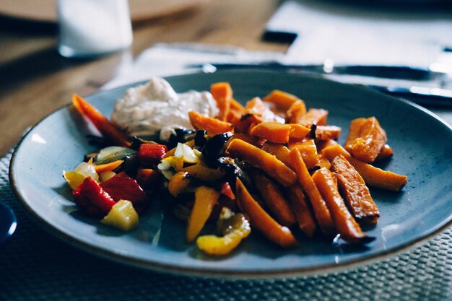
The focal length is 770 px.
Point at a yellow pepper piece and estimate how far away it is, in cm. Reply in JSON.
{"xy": [201, 210], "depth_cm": 42.2}
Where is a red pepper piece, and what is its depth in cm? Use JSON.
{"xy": [125, 190], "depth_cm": 44.6}
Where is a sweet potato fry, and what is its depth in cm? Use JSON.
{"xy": [313, 194], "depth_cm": 42.8}
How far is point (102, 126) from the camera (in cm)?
52.9
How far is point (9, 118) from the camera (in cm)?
62.6
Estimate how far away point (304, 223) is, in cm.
42.0
